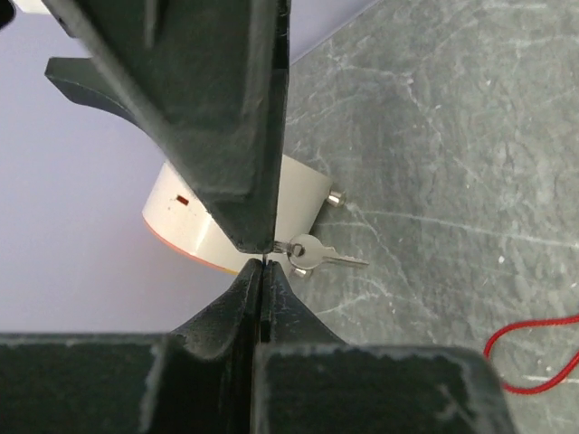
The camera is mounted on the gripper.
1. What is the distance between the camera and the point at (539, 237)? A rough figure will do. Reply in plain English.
Looking through the camera, the point at (539, 237) is about 40 centimetres away.
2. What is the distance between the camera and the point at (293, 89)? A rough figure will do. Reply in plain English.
Looking through the camera, the point at (293, 89) is about 82 centimetres away.
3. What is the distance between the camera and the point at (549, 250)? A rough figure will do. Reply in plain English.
Looking through the camera, the point at (549, 250) is about 39 centimetres away.
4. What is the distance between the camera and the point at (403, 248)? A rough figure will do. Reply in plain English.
Looking through the camera, the point at (403, 248) is about 52 centimetres away.
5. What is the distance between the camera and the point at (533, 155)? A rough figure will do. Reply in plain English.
Looking through the camera, the point at (533, 155) is about 42 centimetres away.
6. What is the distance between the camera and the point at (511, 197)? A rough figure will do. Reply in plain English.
Looking through the camera, the point at (511, 197) is about 43 centimetres away.
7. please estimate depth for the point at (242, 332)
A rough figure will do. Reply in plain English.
From the lens, the point at (242, 332) is about 8 centimetres away.
